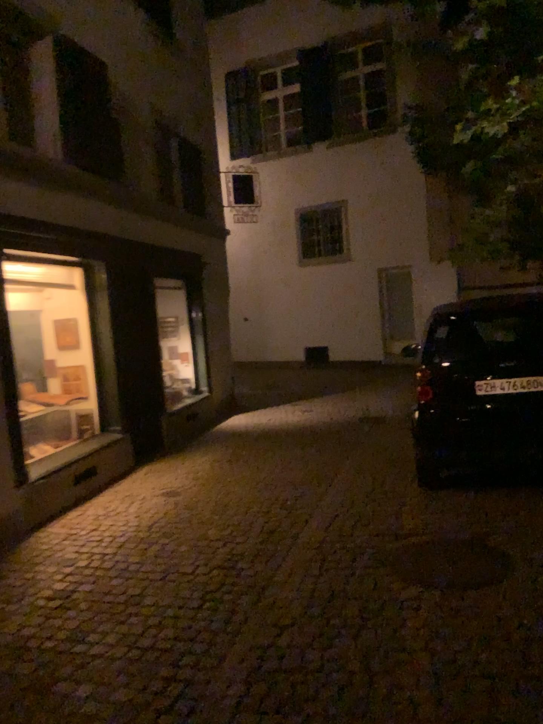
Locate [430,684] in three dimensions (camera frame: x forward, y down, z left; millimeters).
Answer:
(2492, 1357, -656)

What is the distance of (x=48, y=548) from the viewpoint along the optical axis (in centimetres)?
425

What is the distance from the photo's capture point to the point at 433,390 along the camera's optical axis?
4.90 m

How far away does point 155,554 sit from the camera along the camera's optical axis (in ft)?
13.3

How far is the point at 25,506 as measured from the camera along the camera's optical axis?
15.4 feet

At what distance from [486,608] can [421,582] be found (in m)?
0.43

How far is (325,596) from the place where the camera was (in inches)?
132

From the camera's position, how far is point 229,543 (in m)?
4.20

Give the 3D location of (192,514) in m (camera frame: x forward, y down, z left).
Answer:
(4.77, 1.26, 0.61)

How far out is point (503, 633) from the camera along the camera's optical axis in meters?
2.79

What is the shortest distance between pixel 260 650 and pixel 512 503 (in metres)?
2.32

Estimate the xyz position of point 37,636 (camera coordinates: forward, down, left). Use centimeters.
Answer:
(312, 145, 120)

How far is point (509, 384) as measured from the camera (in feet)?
15.3

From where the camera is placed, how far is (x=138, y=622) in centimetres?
321

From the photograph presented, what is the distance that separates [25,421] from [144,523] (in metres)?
1.27
